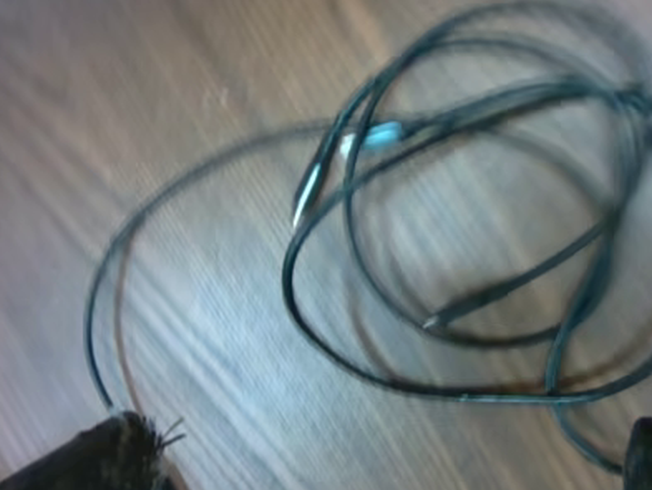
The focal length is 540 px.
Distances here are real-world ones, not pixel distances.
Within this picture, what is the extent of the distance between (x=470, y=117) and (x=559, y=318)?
99 millimetres

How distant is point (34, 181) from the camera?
1.101 feet

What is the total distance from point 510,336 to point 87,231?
0.240 meters

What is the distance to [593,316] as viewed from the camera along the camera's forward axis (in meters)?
0.225

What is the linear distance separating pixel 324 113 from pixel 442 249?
87mm

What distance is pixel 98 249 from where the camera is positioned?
0.323 metres

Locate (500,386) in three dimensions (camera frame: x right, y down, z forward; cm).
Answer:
(8.2, 6.6, 24.4)

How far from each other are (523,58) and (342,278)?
0.132m

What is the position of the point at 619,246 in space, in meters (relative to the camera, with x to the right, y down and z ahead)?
(0.127, 0.001, 0.219)

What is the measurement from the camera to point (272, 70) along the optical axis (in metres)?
0.272

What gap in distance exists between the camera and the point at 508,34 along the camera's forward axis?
228 mm

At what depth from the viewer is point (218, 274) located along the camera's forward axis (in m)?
0.295

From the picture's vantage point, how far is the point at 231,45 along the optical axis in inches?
10.99

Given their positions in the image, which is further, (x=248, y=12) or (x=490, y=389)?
(x=248, y=12)

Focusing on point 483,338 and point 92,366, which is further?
point 92,366

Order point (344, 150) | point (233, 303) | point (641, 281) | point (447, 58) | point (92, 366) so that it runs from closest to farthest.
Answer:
point (641, 281), point (447, 58), point (344, 150), point (233, 303), point (92, 366)

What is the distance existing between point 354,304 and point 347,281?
0.012 meters

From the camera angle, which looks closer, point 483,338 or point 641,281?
point 641,281

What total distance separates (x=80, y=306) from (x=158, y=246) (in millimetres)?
67

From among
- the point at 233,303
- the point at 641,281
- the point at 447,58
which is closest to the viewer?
the point at 641,281

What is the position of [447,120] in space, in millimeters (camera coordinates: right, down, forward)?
(56, -57, 242)

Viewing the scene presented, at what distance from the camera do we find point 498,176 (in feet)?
0.773

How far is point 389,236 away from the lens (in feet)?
0.845
